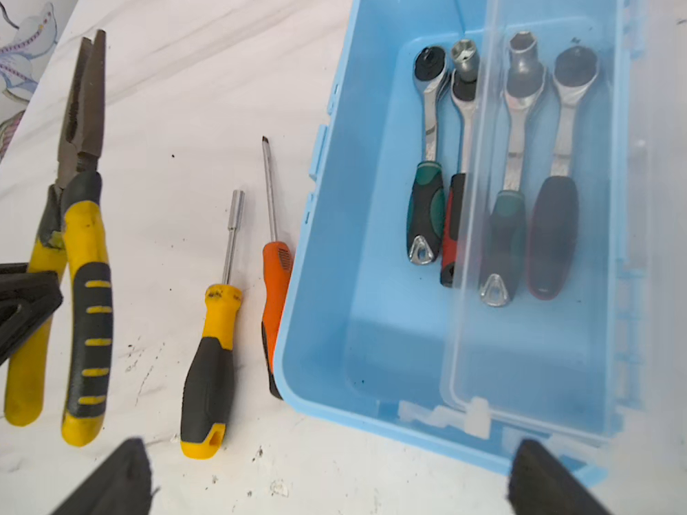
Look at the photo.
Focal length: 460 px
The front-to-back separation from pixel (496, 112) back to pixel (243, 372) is 5 centimeters.
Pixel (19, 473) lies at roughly 41 centimeters from the camera.
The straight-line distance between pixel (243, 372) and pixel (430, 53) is 25 centimeters.
